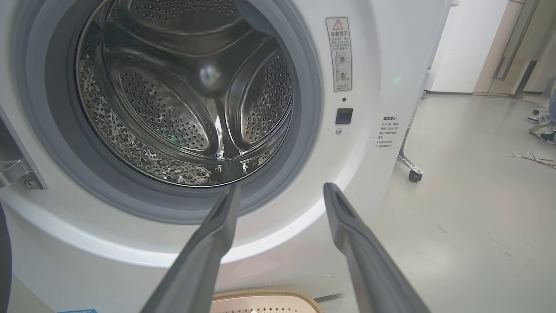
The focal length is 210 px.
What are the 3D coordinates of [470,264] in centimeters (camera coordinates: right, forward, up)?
(57.7, 62.3, -28.9)

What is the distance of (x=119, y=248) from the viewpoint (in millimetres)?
292

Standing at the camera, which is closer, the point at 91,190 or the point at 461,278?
the point at 91,190

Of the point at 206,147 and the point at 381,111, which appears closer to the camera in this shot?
the point at 381,111

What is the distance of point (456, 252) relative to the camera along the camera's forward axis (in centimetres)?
65.9

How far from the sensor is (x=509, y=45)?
2.550m

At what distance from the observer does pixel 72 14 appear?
7.57 inches

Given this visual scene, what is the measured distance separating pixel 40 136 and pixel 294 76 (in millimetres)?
280

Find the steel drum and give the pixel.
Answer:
(182,96)

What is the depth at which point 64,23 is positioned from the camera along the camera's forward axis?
0.618ft

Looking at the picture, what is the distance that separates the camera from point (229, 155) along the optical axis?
2.123ft

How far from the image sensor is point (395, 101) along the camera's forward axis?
0.242 m

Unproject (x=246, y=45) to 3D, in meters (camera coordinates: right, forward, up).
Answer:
(-0.079, 0.507, 0.295)

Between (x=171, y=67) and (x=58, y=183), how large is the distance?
1.222 ft

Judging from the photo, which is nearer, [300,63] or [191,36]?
[300,63]

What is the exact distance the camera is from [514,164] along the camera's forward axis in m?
1.182

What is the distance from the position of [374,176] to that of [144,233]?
329 millimetres

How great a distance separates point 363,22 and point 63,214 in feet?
1.327
